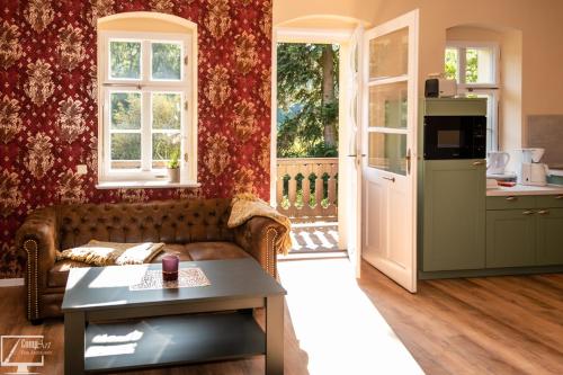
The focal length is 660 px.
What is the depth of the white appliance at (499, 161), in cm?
684.4
